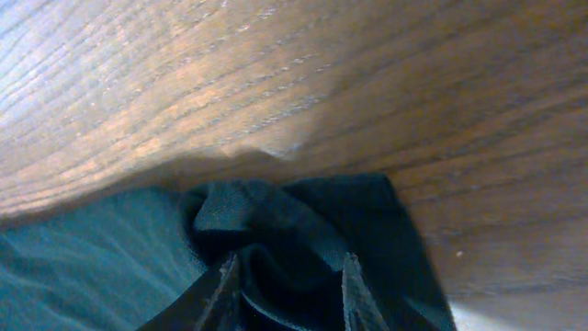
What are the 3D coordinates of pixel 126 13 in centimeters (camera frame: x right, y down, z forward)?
(-6.6, -6.0, 11.7)

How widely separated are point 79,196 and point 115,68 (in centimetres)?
7.6

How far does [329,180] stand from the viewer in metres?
0.095

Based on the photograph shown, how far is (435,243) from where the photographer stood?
3.41 inches

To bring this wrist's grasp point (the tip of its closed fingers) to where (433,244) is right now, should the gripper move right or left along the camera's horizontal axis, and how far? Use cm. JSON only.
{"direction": "right", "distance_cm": 4.2}

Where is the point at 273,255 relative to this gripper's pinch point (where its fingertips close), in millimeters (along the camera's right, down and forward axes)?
(-6, -3, 9)

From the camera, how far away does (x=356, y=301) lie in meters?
0.077

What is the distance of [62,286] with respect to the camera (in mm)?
179

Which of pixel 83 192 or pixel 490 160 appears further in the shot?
pixel 83 192

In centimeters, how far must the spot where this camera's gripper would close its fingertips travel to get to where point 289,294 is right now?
1.2

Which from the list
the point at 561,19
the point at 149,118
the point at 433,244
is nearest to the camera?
the point at 561,19

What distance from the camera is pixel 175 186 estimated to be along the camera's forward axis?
0.127m

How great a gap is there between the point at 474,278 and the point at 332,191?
4.7 cm

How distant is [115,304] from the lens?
0.159m

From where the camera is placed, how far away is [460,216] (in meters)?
0.082

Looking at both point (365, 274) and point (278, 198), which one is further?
point (278, 198)

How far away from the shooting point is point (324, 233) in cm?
9.6

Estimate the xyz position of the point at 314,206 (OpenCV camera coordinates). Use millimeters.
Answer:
(8, 14, 97)

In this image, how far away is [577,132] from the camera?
6.8 centimetres

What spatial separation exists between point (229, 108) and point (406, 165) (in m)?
0.063

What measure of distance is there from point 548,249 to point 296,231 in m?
0.068

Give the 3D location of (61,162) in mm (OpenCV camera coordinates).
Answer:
(-123, -1, 158)

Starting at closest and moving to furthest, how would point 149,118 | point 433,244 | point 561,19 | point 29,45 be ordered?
point 561,19 < point 433,244 < point 149,118 < point 29,45

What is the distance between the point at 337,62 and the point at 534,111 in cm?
5.1

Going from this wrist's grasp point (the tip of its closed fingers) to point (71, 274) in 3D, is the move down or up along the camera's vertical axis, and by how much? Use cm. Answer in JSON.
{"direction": "down", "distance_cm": 3.0}

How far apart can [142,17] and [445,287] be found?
0.141 meters

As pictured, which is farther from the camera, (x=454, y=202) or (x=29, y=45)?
(x=29, y=45)
